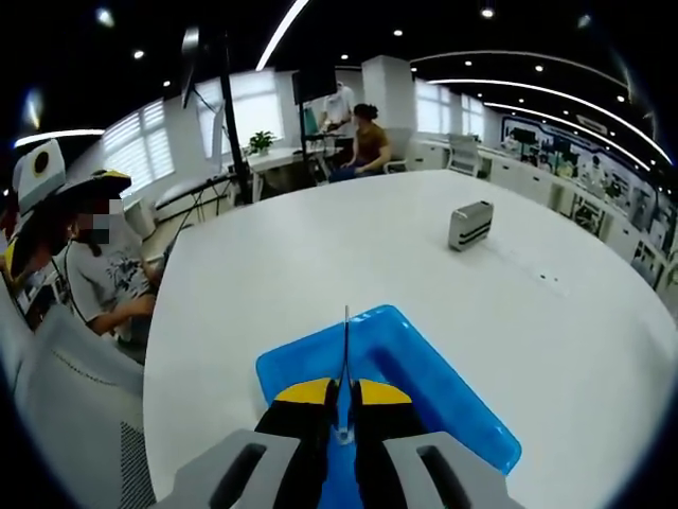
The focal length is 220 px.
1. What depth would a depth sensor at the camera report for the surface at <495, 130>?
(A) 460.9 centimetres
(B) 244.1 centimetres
A
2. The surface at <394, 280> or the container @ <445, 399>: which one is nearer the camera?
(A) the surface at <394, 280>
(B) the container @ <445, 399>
B
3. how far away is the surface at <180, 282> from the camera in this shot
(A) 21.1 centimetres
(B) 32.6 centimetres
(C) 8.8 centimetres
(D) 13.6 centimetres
B
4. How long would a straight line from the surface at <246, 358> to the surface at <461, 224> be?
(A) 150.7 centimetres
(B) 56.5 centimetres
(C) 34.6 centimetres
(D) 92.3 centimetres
C
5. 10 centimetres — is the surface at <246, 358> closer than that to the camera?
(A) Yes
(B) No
B
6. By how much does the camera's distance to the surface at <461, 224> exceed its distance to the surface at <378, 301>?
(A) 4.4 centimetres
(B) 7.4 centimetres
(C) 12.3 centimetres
A
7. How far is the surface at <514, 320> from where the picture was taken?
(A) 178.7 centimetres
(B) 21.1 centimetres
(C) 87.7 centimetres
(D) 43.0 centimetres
B
